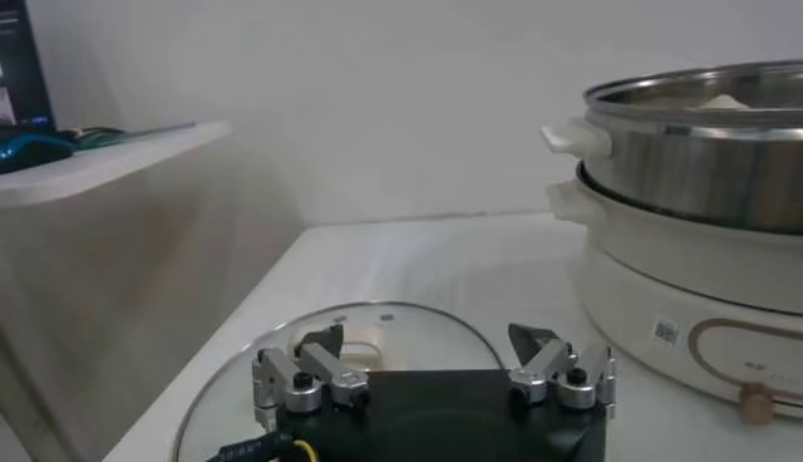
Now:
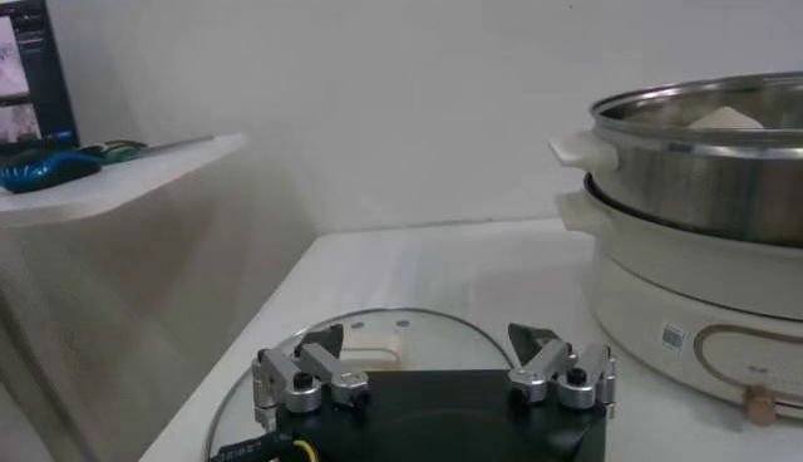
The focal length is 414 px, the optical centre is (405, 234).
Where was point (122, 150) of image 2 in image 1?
[97, 136]
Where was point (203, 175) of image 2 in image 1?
[187, 165]
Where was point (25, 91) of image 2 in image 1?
[0, 75]
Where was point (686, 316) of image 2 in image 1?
[681, 310]
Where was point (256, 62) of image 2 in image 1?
[241, 48]
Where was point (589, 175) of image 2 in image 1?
[581, 163]
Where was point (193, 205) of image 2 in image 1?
[177, 196]
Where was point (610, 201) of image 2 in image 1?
[603, 190]
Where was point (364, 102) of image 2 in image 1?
[353, 91]
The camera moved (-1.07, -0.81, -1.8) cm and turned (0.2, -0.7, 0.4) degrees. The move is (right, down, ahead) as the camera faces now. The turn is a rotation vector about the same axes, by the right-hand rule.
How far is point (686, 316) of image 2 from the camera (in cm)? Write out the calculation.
In image 1: (681, 310)
Lens distortion: small
Corrected for the turn = (681, 310) rotated by (-0.2, 0.7, -0.4) degrees = (689, 310)
Parallax in y = 310 - 316 = -6 px, too small to triangulate
Depth: about 31.8 cm
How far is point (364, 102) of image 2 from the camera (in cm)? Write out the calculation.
In image 1: (353, 91)
Lens distortion: small
Corrected for the turn = (353, 91) rotated by (-0.2, 0.7, -0.4) degrees = (357, 93)
Parallax in y = 93 - 102 = -9 px, too small to triangulate
Depth: about 68.3 cm
